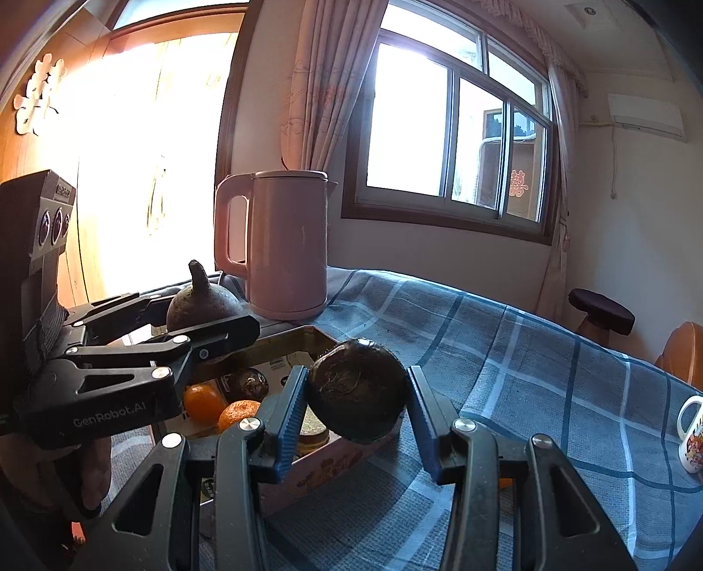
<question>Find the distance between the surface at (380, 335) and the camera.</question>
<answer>38.3 cm.</answer>
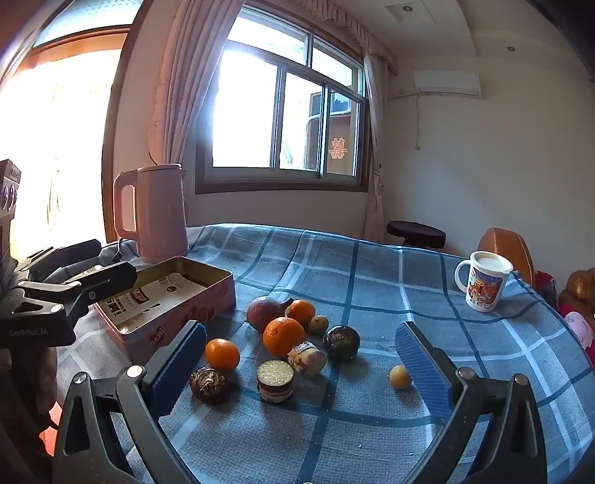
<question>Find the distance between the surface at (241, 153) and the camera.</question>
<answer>140.1 cm.</answer>
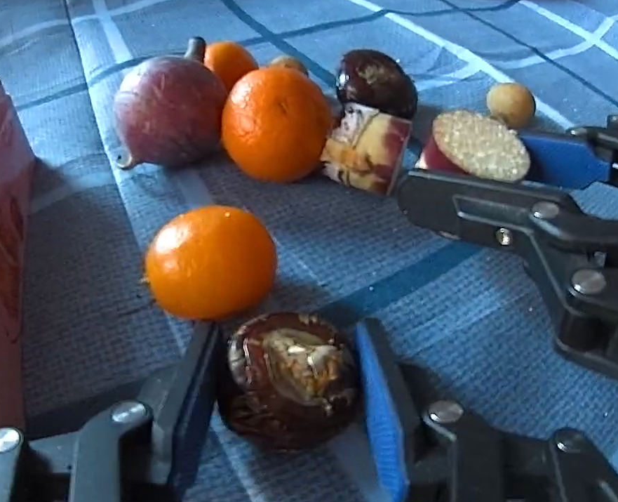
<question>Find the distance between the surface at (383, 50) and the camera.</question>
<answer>27.0 cm.</answer>
